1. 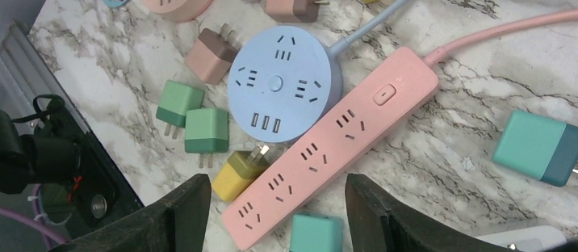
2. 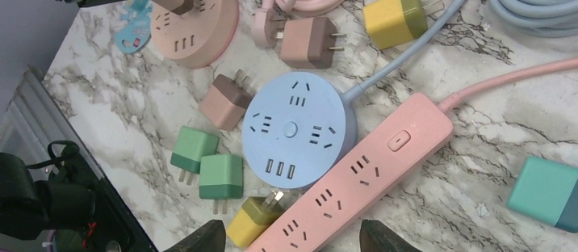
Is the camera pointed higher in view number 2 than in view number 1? Yes.
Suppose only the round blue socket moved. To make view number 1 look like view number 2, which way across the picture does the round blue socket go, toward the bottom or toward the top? Toward the bottom.
